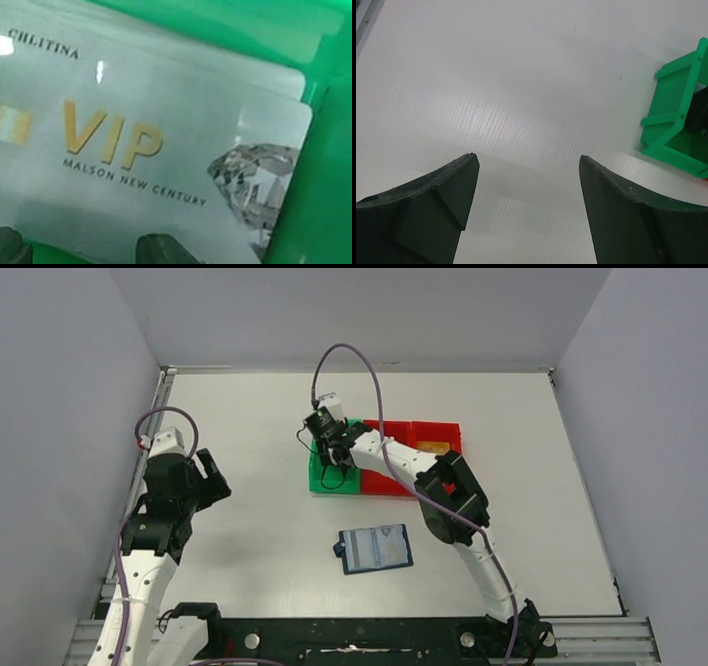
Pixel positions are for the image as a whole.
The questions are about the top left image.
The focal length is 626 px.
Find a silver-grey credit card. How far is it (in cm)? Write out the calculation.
Position in the image: (119, 160)
Opposite edges: (82, 253), (147, 52)
Size in pixels = √((147 − 82)² + (253 − 52)²) = 211 px
Real size ≈ 5.1 cm
Depth = focal length × real size ÷ size in pixels = 626 × 5.1 ÷ 211 = 15.1 cm
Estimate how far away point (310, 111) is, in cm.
15.3
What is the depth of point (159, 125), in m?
0.151
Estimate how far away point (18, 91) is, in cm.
14.7
